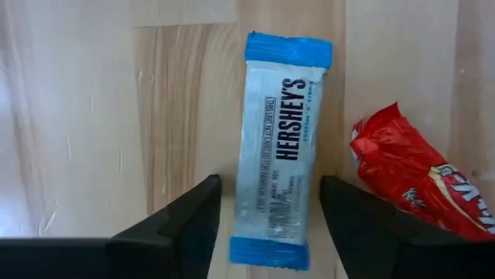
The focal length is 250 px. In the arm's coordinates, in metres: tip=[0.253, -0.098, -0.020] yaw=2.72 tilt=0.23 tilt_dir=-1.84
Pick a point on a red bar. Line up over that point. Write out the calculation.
Red bar: pixel (413, 182)
Spot straight below the gripper: (272, 185)
Gap right in the image ≈ 0.049 m
Gap up in the image ≈ 0.008 m
Image right, in the arm's axes = (cos(yaw), sin(yaw)) = (cos(2.72), sin(2.72)) = (-0.912, 0.409)
Image up, in the arm's axes = (-sin(yaw), cos(yaw)) = (-0.409, -0.912)
Move = gap right · image right + gap up · image up = 0.049 · (-0.912, 0.409) + 0.008 · (-0.409, -0.912) = (-0.048, 0.013) m
New position = tip + move = (0.253, -0.098) + (-0.048, 0.013) = (0.205, -0.085) m
Distance to move = √((-0.048)² + 0.013²) = 0.050 m
Lined up already (within 0.02 m)? 0.050 ≥ 0.02, so no
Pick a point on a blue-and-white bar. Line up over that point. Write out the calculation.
Blue-and-white bar: pixel (280, 147)
Spot straight below the gripper: (272, 185)
Gap right in the image ≈ 0.002 m
Gap up in the image ≈ 0.020 m
Image right, in the arm's axes = (cos(yaw), sin(yaw)) = (cos(2.72), sin(2.72)) = (-0.912, 0.409)
Image up, in the arm's axes = (-sin(yaw), cos(yaw)) = (-0.409, -0.912)
Move = gap right · image right + gap up · image up = 0.002 · (-0.912, 0.409) + 0.020 · (-0.409, -0.912) = (-0.010, -0.017) m
New position = tip + move = (0.253, -0.098) + (-0.010, -0.017) = (0.243, -0.115) m
Distance to move = √((-0.010)² + (-0.017)²) = 0.01972 m
Lined up already (within 0.02 m)? 0.01972 < 0.02, so yes
